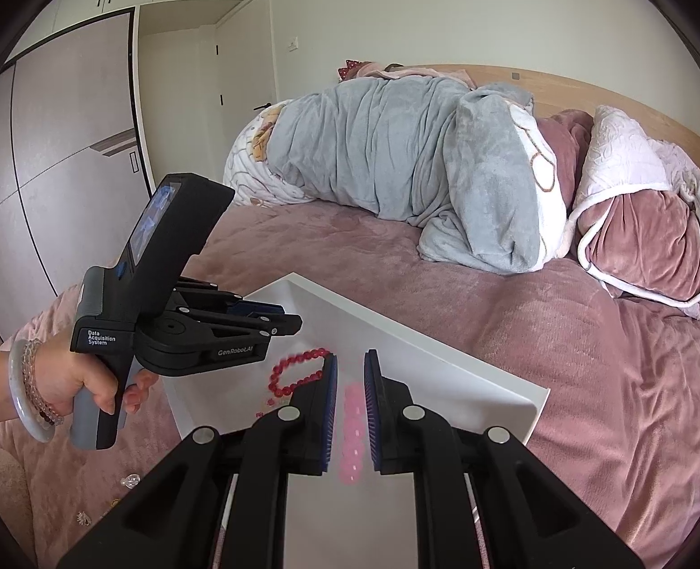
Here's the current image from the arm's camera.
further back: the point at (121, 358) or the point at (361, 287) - the point at (361, 287)
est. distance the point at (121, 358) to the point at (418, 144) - 66 centimeters
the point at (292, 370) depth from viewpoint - 32 centimeters
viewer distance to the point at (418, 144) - 58 centimeters
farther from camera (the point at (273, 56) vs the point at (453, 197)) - the point at (273, 56)
